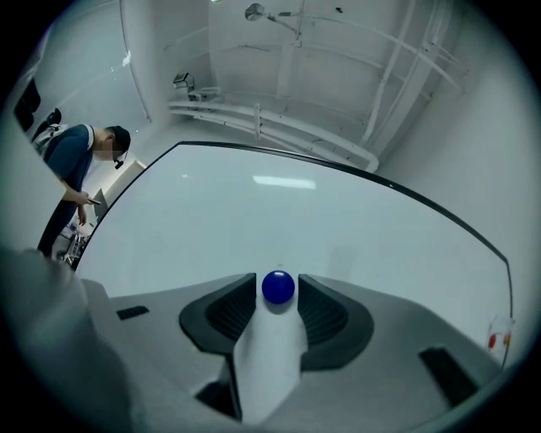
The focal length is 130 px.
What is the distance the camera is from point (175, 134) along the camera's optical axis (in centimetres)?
188.5

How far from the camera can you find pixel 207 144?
0.32 meters

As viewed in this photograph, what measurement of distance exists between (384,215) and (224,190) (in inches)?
9.20

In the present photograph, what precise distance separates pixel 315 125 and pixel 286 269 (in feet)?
6.85

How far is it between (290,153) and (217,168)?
0.14 m

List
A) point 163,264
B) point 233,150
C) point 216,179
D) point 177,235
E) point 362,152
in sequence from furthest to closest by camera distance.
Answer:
1. point 362,152
2. point 233,150
3. point 216,179
4. point 177,235
5. point 163,264

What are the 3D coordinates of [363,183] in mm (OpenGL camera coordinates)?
(143, 49, -175)

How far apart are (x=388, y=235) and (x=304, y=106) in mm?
2144

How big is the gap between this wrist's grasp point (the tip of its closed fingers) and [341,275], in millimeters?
73

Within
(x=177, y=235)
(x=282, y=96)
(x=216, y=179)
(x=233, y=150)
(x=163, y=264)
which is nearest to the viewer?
(x=163, y=264)

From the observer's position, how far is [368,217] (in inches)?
5.53

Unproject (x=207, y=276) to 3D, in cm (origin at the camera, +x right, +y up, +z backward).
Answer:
(-7.0, -6.6, -11.9)

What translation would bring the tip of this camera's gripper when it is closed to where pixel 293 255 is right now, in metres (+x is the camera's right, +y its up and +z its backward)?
(0.028, 0.010, -0.019)

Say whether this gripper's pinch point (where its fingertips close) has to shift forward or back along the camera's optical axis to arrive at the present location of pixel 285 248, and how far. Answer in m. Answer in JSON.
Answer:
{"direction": "forward", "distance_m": 0.025}

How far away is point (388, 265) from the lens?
0.10 meters

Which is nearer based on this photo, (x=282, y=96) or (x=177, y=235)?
(x=177, y=235)

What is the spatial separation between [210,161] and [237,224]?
0.616 feet

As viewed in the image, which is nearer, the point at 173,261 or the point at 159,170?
the point at 173,261

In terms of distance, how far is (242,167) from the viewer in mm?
222

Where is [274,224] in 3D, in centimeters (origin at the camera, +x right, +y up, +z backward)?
(0.1, -1.2, -14.9)

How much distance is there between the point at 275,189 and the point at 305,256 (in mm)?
103

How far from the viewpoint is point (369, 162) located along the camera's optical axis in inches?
39.63

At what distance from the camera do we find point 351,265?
11.3 centimetres

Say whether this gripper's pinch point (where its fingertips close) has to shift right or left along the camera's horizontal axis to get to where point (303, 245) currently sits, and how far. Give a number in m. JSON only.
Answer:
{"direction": "right", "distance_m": 0.039}

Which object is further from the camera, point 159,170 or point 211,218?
point 159,170

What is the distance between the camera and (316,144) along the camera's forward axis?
1.30 m

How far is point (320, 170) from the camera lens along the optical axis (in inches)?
7.78
